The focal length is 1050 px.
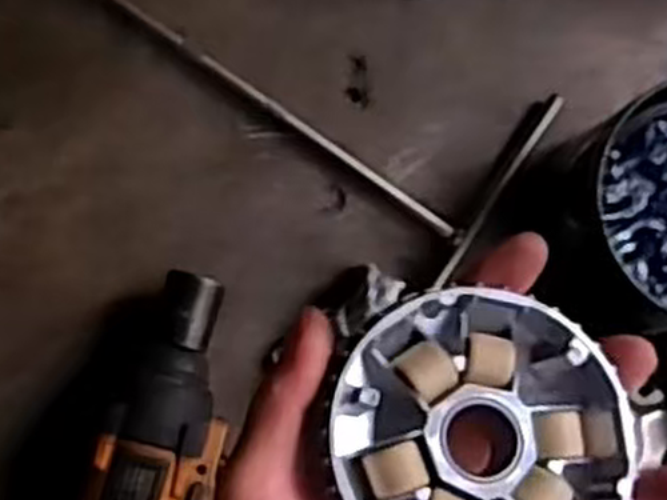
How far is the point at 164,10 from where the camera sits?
57.4cm

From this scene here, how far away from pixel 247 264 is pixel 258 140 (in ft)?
0.23

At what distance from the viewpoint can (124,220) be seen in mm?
570

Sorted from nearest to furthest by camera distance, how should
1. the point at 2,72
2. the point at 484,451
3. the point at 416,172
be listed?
the point at 484,451 < the point at 2,72 < the point at 416,172

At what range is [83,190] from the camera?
56.4 centimetres

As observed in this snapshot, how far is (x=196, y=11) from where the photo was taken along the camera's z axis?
0.58 m

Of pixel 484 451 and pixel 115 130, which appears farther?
pixel 115 130

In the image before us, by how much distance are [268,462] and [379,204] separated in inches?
11.63

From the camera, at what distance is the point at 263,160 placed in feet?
1.92

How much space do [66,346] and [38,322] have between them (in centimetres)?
2.0

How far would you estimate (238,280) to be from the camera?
0.58 metres

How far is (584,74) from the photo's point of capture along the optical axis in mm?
624

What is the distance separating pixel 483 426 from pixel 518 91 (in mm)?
312

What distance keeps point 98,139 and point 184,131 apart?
4.8 cm

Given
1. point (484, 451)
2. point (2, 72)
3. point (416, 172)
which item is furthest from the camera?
point (416, 172)

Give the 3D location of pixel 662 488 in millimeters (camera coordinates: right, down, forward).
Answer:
(98, 72, 331)

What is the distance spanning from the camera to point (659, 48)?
63.5 cm

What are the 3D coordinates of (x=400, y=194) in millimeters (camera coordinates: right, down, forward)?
(36, -31, 600)

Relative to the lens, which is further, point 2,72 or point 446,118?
point 446,118

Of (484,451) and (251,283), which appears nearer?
(484,451)

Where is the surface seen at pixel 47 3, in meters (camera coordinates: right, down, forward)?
(-0.153, -0.132, 0.555)

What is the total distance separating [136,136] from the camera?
0.57 meters

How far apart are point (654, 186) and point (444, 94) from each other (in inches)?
4.95
